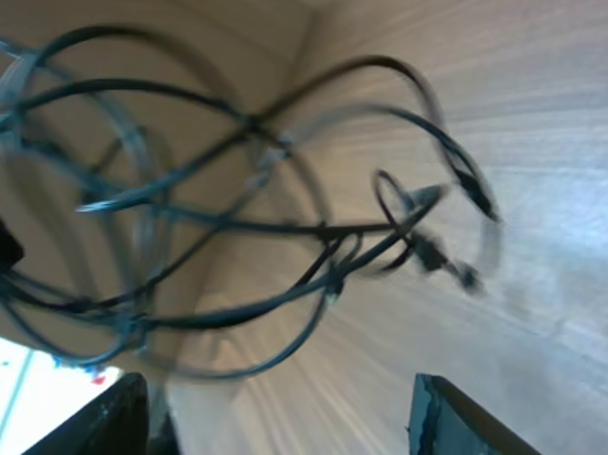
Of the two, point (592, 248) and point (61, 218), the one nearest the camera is point (592, 248).
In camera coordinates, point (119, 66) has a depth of 833 millimetres.
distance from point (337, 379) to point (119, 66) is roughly 655 millimetres
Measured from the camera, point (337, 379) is 478 millimetres away.
